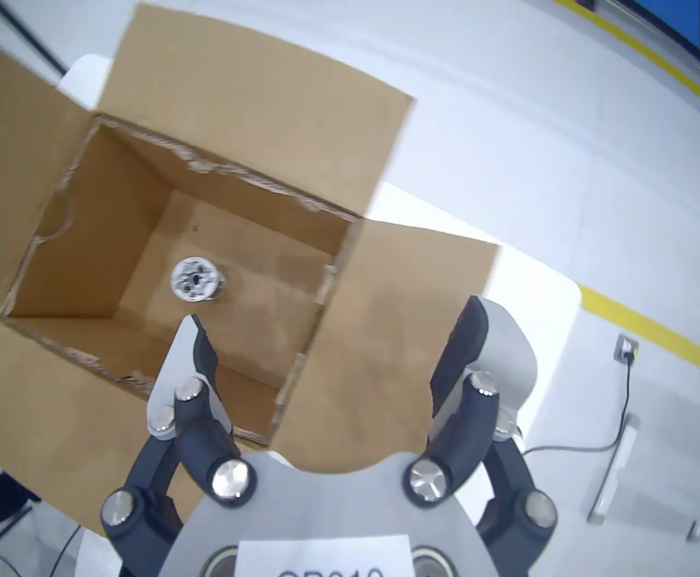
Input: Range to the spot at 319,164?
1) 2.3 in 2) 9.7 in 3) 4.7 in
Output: 2) 9.7 in
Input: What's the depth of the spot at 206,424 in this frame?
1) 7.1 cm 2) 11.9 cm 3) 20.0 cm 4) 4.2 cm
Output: 1) 7.1 cm
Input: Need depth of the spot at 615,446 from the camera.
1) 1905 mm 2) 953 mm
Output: 2) 953 mm
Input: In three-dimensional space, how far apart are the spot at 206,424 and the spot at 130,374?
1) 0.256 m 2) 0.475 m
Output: 1) 0.256 m
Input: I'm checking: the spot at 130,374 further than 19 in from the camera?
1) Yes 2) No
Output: 2) No
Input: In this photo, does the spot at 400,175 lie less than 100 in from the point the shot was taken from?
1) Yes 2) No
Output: 1) Yes
